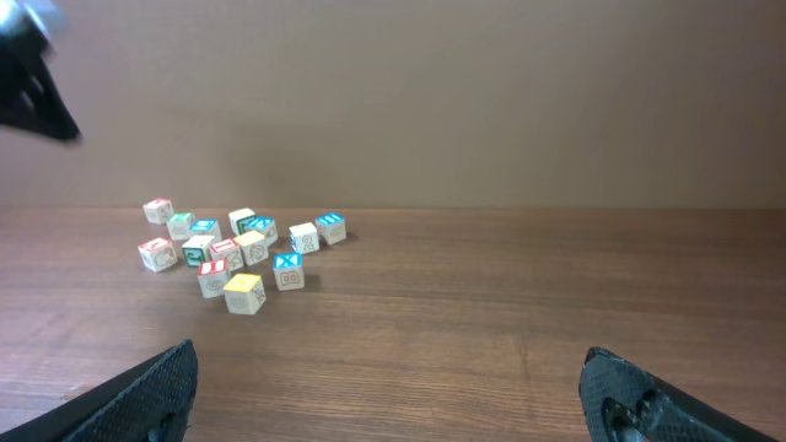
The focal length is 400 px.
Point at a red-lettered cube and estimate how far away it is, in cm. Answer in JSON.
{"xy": [214, 276], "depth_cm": 43.3}
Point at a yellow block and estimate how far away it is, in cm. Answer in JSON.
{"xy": [243, 281], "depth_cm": 41.0}
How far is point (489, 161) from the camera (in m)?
0.58
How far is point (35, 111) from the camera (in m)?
0.36
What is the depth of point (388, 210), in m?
0.62
